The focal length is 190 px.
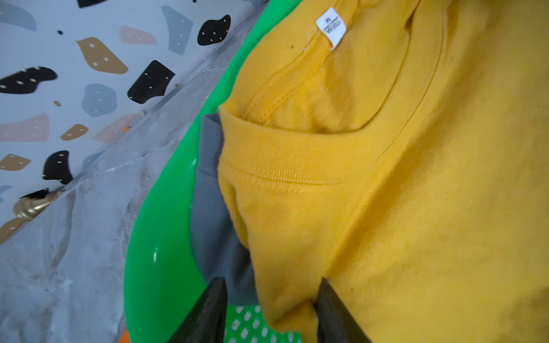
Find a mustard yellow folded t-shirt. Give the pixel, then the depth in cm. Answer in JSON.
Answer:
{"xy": [416, 207], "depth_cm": 9.9}

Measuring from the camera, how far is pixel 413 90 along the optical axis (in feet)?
0.363

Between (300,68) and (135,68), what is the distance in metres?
0.205

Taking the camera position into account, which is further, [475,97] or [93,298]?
[93,298]

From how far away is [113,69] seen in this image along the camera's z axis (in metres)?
0.202

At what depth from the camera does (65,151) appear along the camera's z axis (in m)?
0.224

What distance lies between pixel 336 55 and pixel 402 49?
1.58 inches

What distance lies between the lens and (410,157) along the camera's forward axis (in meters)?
0.105

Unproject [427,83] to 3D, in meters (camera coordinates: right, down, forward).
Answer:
(0.091, -0.051, 0.112)

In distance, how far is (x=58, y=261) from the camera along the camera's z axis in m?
0.214

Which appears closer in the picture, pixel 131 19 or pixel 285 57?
pixel 285 57

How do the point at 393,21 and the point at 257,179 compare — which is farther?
the point at 393,21

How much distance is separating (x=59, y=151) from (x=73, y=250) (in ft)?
0.350

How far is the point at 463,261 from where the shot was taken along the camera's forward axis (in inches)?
3.80

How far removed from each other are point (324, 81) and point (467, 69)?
0.081 meters

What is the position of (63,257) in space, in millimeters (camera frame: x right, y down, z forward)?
(-232, 85, 214)

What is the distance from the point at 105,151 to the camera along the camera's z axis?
0.242 meters

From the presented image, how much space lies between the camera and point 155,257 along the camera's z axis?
103 mm
